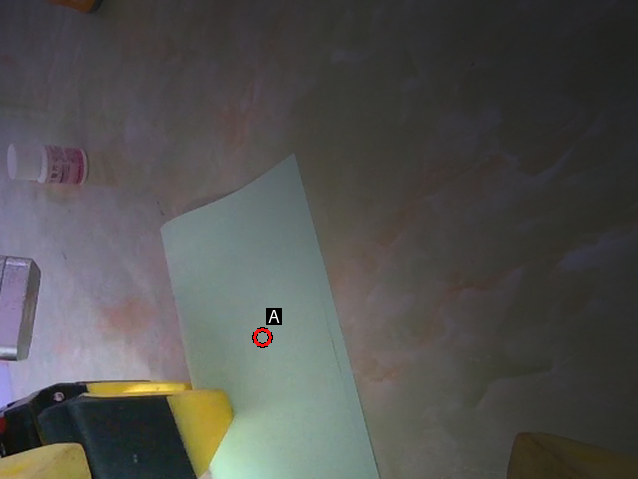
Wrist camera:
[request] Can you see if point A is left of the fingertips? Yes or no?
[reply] Yes.
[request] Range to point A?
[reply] 222 mm.
